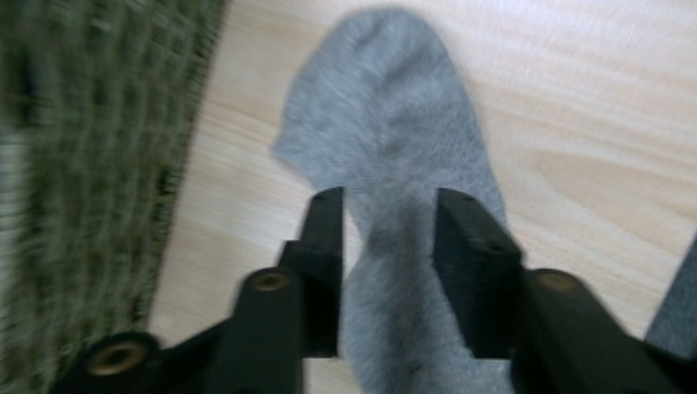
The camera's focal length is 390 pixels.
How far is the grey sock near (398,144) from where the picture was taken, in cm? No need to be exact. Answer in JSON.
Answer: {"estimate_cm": 12}
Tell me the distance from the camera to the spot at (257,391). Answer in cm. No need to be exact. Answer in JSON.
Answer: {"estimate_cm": 5}
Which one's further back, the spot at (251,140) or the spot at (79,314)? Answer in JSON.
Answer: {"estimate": "spot at (251,140)"}
